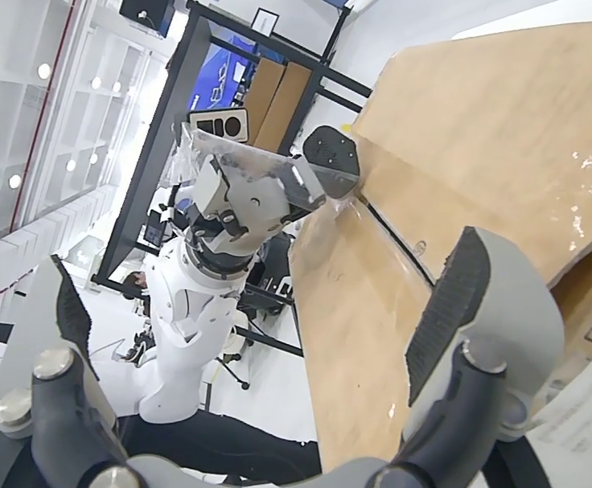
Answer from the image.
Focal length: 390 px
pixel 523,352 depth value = 7.8 centimetres
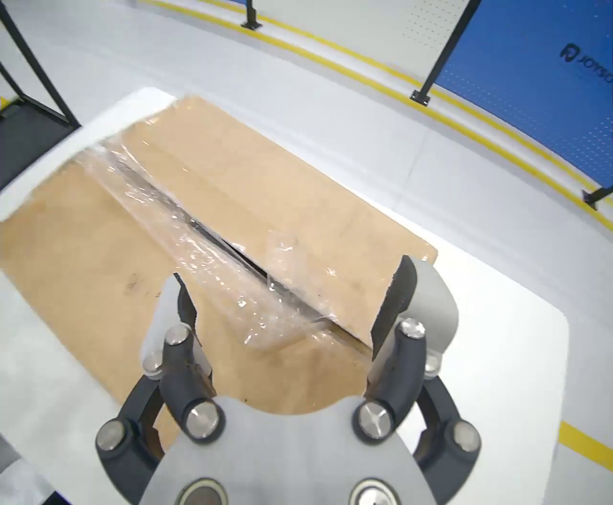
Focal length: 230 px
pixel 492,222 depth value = 128.0 centimetres
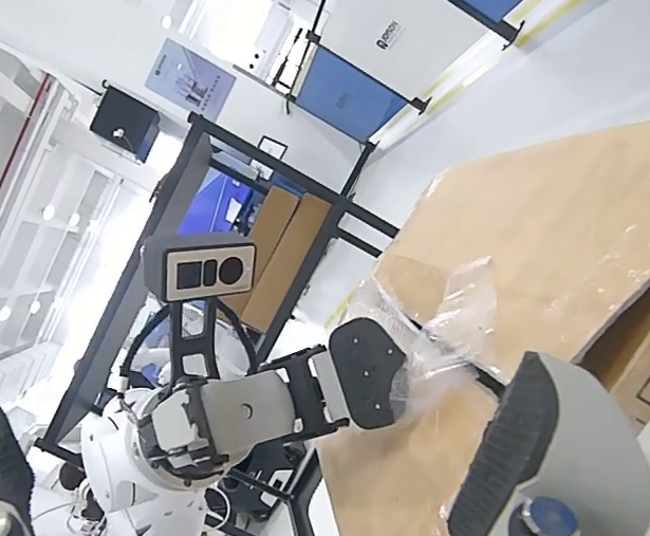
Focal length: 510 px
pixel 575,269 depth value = 21.2 centimetres
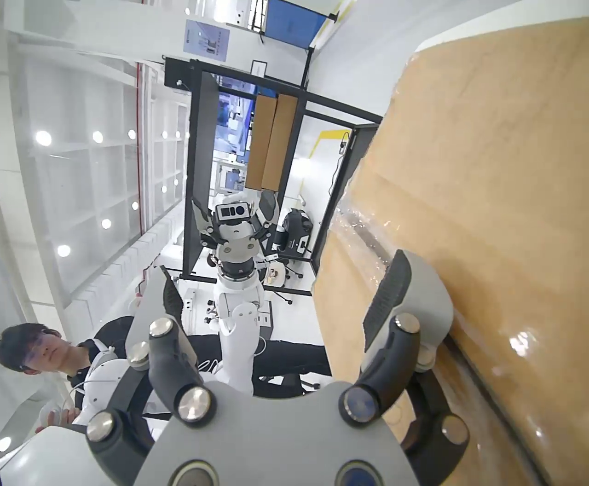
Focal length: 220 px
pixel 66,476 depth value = 26.6 centimetres
